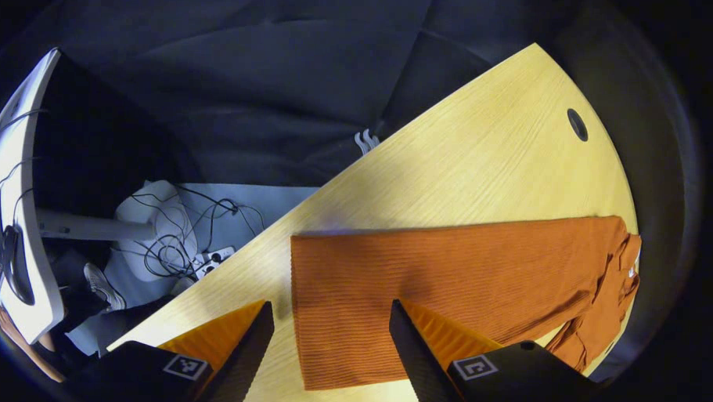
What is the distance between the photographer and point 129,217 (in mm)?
680

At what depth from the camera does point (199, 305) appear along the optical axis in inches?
4.75

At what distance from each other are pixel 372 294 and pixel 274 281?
0.06 meters

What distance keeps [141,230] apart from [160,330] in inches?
33.10

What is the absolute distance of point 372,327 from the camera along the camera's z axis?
0.14 meters

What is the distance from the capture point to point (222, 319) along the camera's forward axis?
0.10 m

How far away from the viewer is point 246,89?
1.712 feet

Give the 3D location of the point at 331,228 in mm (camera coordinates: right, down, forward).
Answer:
(-14, 18, 144)

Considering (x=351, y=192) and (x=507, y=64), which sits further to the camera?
(x=507, y=64)

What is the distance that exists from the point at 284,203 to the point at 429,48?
774 mm

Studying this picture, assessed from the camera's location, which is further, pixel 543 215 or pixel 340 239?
pixel 543 215

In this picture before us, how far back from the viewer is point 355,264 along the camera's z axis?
13.8 cm

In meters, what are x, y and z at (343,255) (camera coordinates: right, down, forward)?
(-0.007, 0.035, 0.137)

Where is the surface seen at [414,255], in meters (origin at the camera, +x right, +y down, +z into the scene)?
(0.036, 0.037, 0.148)

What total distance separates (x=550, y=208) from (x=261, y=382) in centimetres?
29.2

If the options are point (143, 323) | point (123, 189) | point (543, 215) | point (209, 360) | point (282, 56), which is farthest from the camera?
point (123, 189)

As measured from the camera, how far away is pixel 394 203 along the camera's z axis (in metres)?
0.15

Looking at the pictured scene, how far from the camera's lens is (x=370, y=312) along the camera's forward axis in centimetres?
13.7

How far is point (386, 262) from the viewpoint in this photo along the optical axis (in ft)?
0.47

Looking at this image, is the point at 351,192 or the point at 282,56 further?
the point at 282,56

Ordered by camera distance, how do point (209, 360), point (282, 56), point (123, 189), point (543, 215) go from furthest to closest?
point (123, 189) > point (282, 56) > point (543, 215) > point (209, 360)

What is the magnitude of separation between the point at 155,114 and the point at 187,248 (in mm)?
571

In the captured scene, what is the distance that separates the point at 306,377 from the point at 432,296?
0.341 feet
